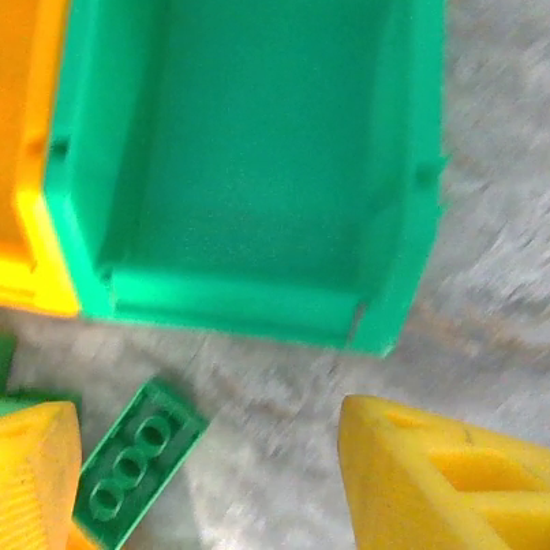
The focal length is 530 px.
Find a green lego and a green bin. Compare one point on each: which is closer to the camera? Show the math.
Green lego: pixel (137, 452), depth ≈ 21.3 cm
Green bin: pixel (257, 127), depth ≈ 24.0 cm
Depths: 21.3 < 24.0
Closer to the camera: green lego
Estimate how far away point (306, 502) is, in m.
0.221
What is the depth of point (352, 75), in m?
0.235
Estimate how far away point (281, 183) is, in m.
0.235
